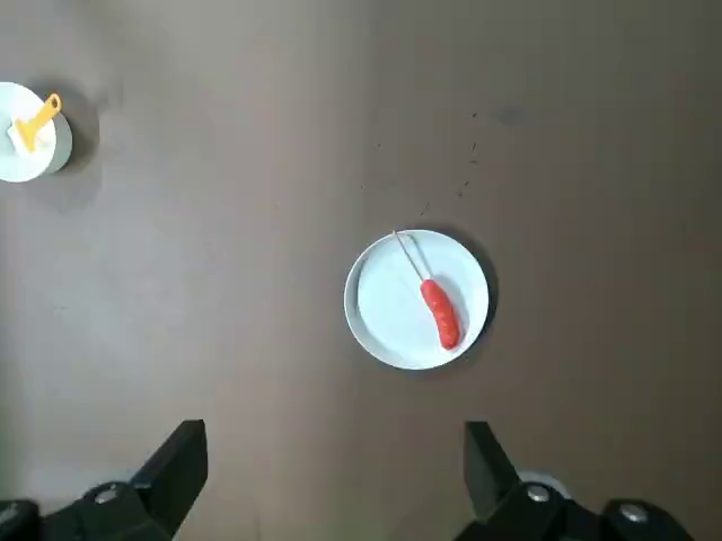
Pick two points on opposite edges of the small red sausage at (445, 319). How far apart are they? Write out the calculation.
True size ≈ 9.4 cm
Endpoints: (430, 279), (455, 346)
Size in the image = sqrt((455 - 430)^2 + (346 - 279)^2) = 72 px
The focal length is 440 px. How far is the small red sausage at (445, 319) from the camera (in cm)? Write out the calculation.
Distance = focal length * true size / size in the image = 440 * 9.4 / 72 = 57.4 cm
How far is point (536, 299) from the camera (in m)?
0.56
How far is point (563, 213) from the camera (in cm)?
54.1
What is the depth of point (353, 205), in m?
0.56
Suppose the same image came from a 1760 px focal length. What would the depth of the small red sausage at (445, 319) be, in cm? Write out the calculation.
Distance = focal length * true size / size in the image = 1760 * 9.4 / 72 = 229.8 cm
